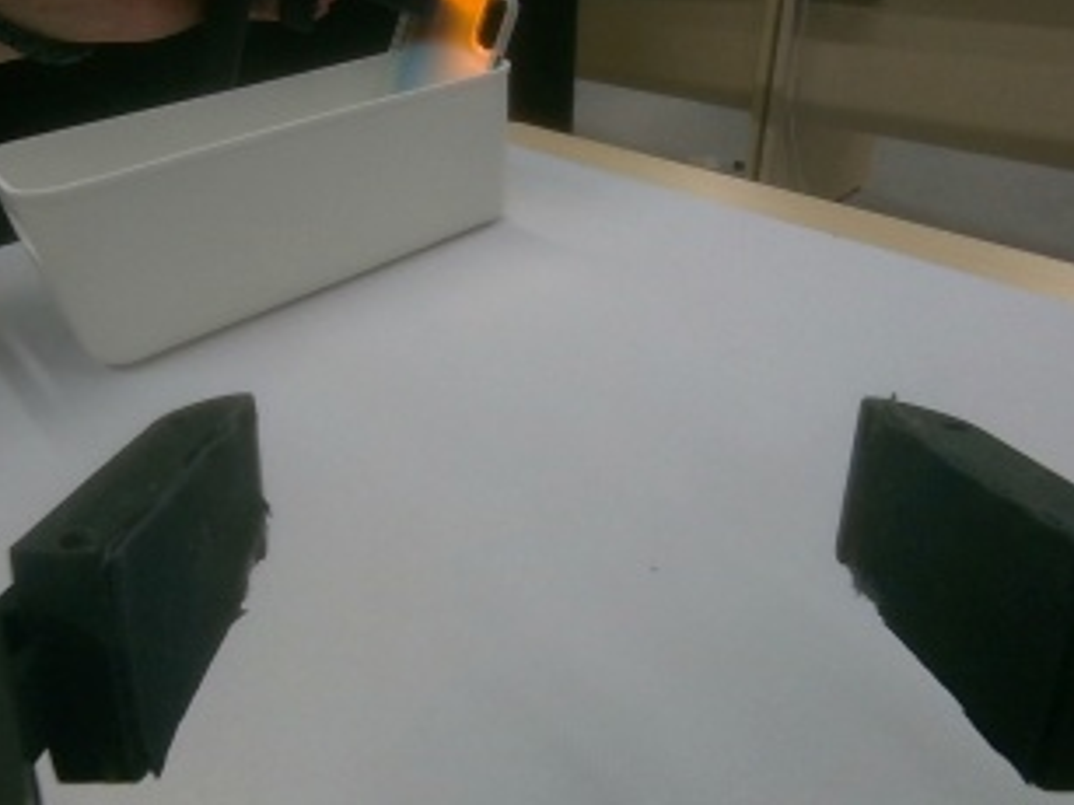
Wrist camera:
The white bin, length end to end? about 25.5 cm
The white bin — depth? about 35.7 cm
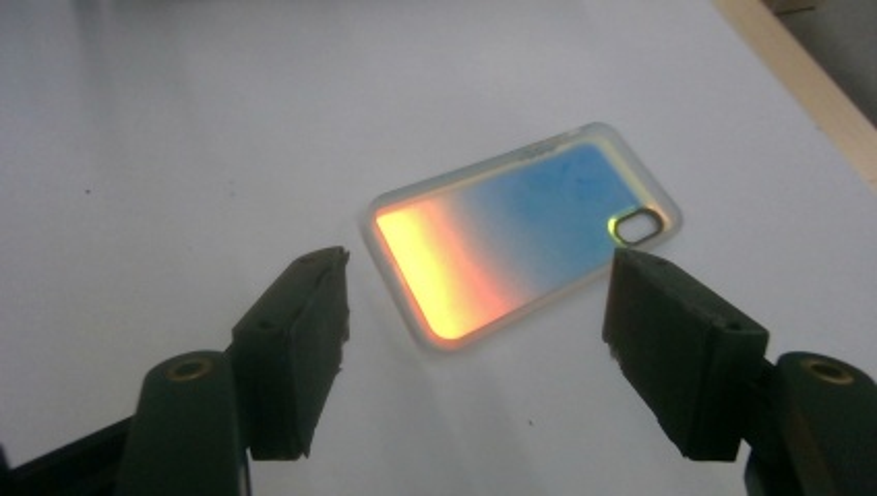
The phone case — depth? about 21.9 cm
